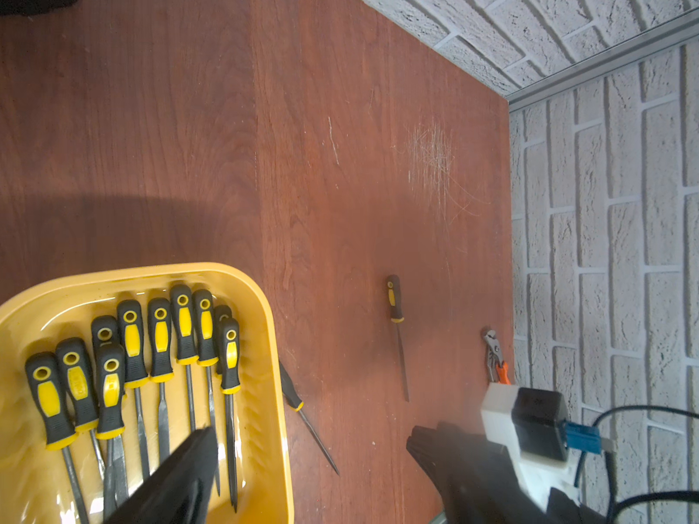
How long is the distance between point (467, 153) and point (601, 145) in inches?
10.75

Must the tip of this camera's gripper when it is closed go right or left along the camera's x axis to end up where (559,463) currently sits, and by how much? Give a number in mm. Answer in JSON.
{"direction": "right", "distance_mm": 150}

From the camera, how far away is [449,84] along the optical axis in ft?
1.76

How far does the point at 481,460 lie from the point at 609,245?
0.71m

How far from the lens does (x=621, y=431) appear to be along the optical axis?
0.60 metres

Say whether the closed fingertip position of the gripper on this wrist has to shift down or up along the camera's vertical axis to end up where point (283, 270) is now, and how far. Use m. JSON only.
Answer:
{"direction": "up", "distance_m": 0.044}

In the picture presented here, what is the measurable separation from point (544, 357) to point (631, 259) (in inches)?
9.76

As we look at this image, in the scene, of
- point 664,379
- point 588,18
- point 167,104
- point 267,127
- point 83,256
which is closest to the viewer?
point 83,256

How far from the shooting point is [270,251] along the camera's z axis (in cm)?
30.1

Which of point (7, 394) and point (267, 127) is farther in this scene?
point (267, 127)

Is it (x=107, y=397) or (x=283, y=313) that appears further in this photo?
(x=283, y=313)

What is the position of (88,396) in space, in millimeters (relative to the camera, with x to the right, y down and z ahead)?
(-184, 88, 191)

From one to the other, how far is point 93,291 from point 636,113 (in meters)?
0.84

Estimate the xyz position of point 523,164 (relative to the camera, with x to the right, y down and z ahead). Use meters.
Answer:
(0.396, -0.209, 0.711)

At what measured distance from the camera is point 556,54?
584 mm

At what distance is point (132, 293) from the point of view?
0.22 metres

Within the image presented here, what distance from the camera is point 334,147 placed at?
360 millimetres

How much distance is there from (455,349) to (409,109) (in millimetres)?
378

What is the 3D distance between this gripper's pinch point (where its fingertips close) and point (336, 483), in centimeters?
32.3

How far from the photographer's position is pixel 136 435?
21.9 centimetres

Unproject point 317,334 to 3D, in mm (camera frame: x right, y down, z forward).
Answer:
(-38, 79, 337)

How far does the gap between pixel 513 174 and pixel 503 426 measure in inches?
25.86

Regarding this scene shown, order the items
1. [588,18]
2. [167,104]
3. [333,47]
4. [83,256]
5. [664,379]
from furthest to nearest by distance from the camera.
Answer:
[664,379] > [588,18] > [333,47] > [167,104] > [83,256]

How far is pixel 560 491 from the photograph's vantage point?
22.4 cm

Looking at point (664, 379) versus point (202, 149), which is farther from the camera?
point (664, 379)

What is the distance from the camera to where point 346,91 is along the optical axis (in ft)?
1.24

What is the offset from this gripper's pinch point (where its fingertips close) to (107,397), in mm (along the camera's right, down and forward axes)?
(-161, 35, 95)
